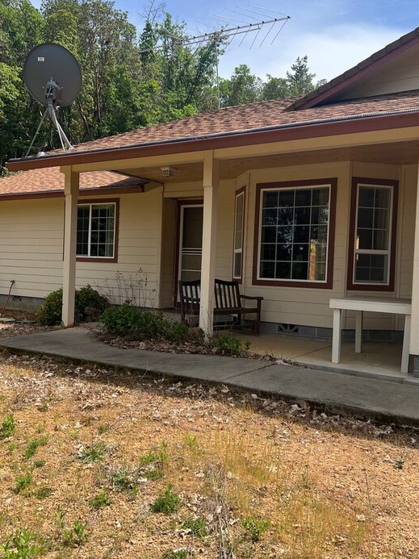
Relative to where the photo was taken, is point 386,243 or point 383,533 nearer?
point 383,533

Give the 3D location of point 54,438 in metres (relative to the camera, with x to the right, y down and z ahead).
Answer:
(-1.22, 1.25, 3.82)

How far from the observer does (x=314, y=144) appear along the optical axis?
5.75 metres

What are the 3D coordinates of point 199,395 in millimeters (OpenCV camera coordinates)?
(-106, 1188, 4929)

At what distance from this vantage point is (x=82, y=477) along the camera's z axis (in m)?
3.16

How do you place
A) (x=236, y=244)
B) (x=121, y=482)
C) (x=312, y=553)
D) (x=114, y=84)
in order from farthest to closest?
(x=114, y=84) > (x=236, y=244) > (x=121, y=482) > (x=312, y=553)

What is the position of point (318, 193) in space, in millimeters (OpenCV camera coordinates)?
(1814, -1437, 7972)

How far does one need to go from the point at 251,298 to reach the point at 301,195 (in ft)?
6.39

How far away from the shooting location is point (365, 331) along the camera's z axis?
774 centimetres

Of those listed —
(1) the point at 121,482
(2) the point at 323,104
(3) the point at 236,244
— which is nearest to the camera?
(1) the point at 121,482

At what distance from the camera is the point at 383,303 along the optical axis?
5552mm

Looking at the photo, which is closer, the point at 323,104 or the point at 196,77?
the point at 323,104

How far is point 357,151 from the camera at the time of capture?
7026 millimetres

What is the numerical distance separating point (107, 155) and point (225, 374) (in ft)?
12.7

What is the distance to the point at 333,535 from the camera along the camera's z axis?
250cm

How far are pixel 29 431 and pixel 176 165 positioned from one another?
5.53 m

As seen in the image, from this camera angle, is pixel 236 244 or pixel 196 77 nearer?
pixel 236 244

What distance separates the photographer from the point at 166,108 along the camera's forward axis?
1222 inches

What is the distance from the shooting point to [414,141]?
5849 millimetres

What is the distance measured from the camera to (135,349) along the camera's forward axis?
673 cm

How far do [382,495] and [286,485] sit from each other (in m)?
0.58

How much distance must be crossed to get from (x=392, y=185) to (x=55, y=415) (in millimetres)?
6080

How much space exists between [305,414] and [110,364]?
8.37ft
